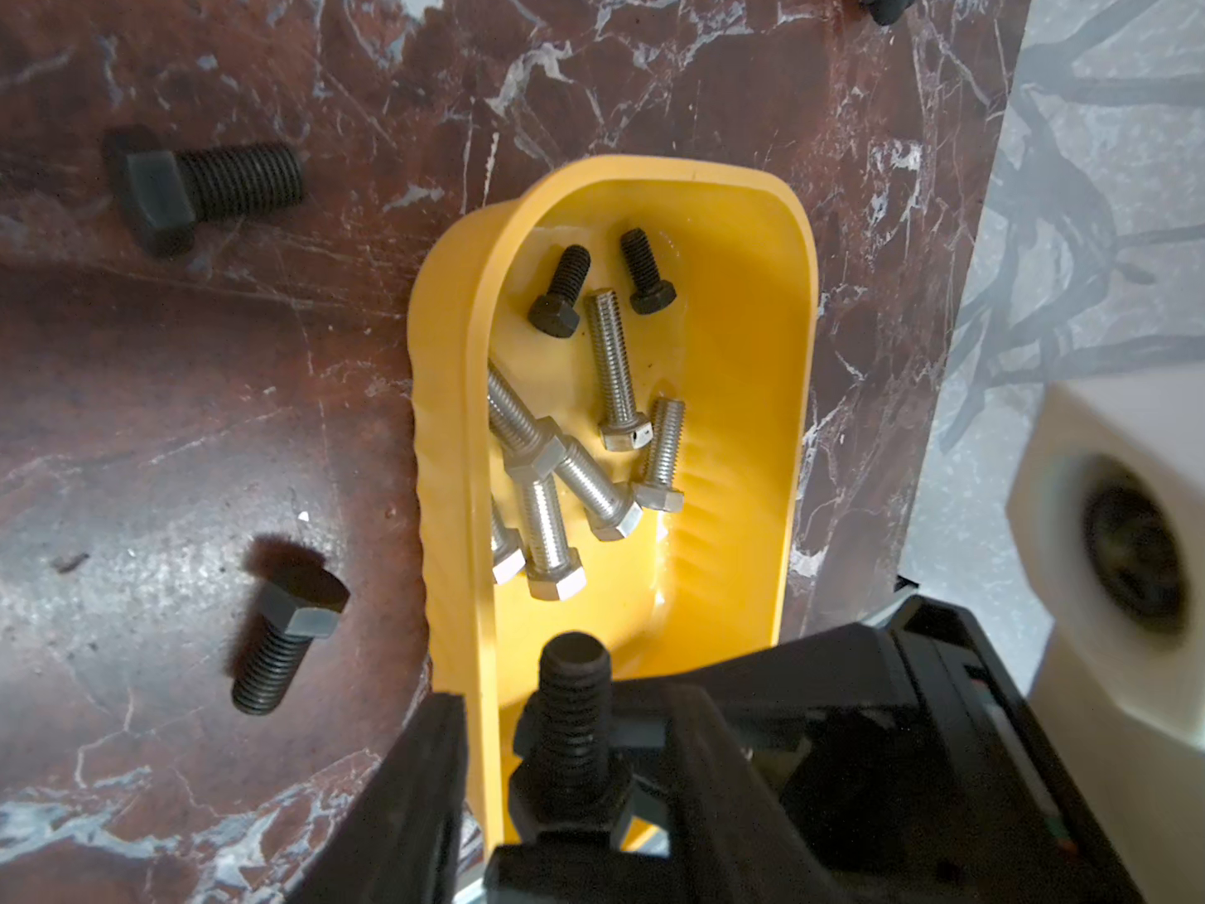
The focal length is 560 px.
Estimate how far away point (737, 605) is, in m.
0.276
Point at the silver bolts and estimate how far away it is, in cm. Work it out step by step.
Pixel: (615, 366)
Edge pixels: (592, 301), (631, 448)
Span in the image = sqrt((631 - 592)^2 + (448 - 301)^2) = 152 px
Physical span ≈ 6.1 cm
Distance = focal length * physical span / span in the image = 560 * 6.1 / 152 = 22.5 cm
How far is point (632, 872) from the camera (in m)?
0.089
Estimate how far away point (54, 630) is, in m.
0.145
